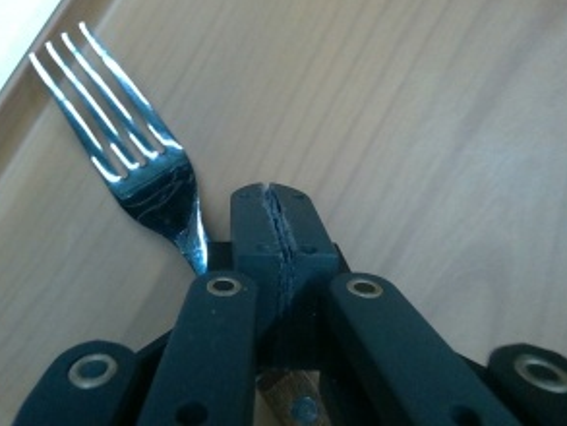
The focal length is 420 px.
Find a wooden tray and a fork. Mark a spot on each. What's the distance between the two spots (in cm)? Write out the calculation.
Wooden tray: pixel (417, 90), depth ≈ 12.7 cm
Fork: pixel (146, 171), depth ≈ 12.4 cm
Difference in the image plane ≈ 8.5 cm
Depth difference = 12.7 - 12.4 = 0.3 cm
Total distance = √(difference in the image plane² + depth difference²) = √(8.5² + 0.3²) = 8.5 cm
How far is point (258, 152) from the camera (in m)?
0.12
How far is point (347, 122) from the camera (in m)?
0.13
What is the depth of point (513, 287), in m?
0.11
